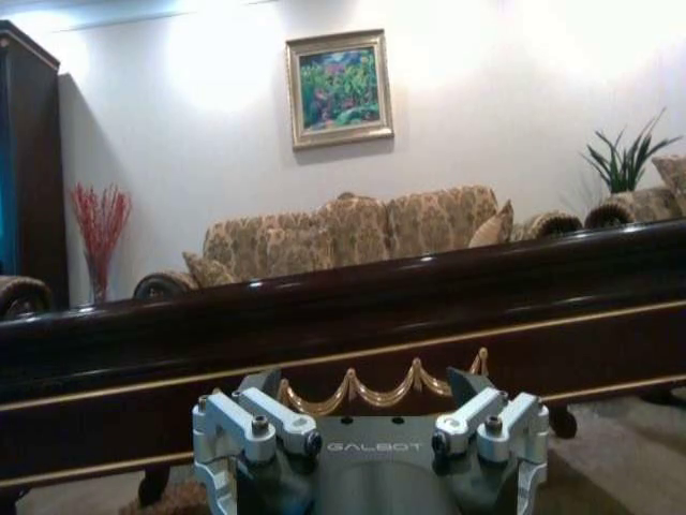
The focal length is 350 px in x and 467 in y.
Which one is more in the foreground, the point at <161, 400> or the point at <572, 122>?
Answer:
the point at <161, 400>
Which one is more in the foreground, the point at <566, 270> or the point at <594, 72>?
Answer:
the point at <566, 270>
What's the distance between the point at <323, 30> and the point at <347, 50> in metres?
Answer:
0.24 m
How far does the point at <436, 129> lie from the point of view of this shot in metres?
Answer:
2.71 m
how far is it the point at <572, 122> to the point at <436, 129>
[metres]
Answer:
1.06 m
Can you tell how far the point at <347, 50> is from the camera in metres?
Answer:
2.72 m
